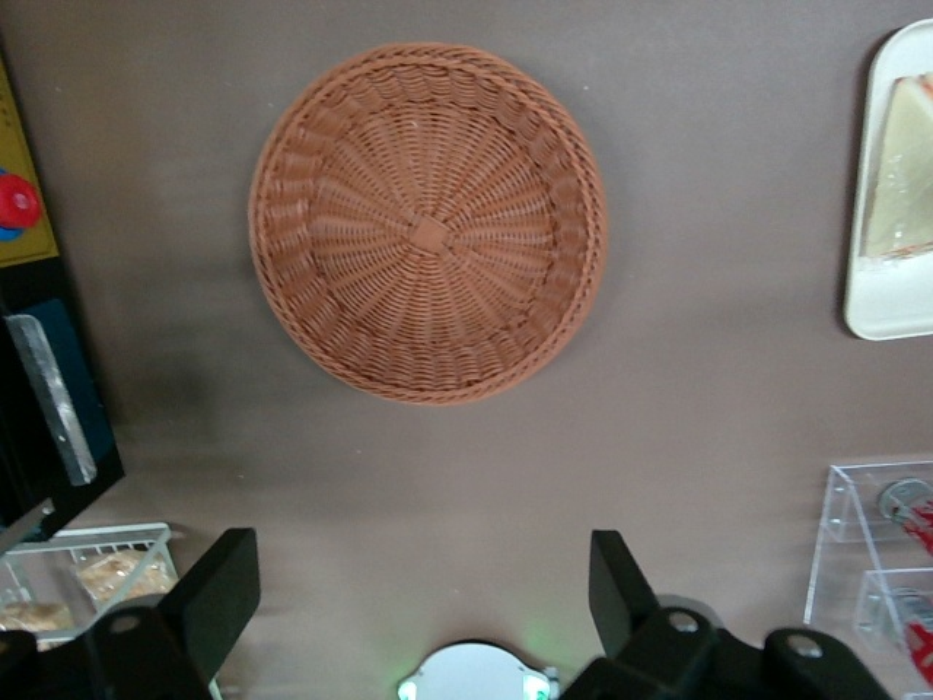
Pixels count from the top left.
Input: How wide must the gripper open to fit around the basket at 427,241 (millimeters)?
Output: 289 millimeters
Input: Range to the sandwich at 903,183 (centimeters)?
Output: 47.6 centimeters
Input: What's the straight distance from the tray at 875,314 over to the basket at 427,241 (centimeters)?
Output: 42.3 centimeters
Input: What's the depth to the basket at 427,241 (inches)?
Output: 19.7 inches
